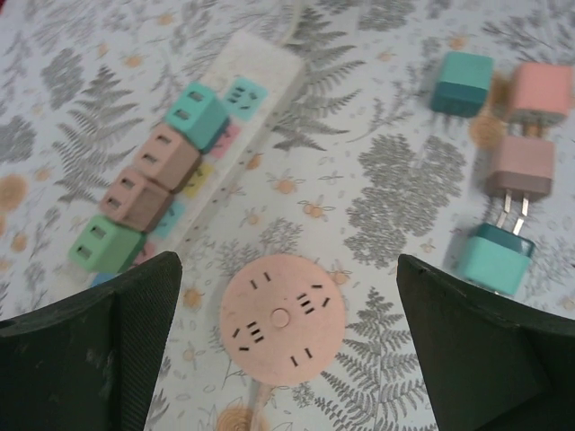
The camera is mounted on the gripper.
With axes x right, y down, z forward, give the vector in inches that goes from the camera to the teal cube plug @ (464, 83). [5.9, -4.3, 11.4]
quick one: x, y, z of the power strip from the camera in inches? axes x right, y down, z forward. [-1.3, -5.8, 12.7]
